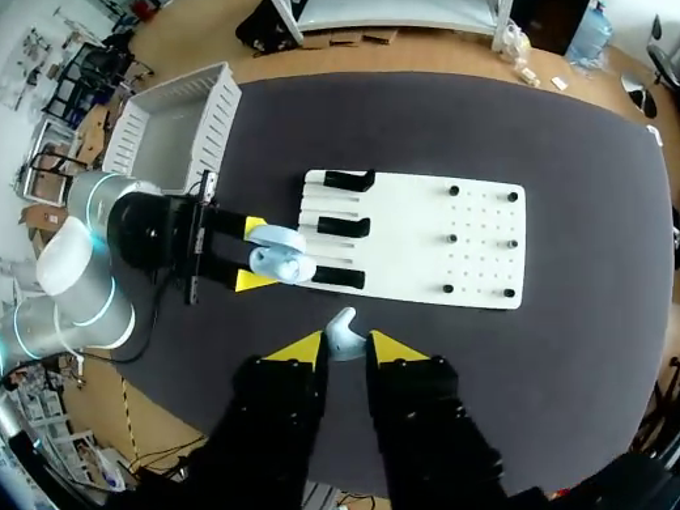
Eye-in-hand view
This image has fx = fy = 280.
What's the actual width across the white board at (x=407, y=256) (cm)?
It measures about 15.8 cm.
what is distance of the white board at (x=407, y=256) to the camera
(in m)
That's 0.333 m.
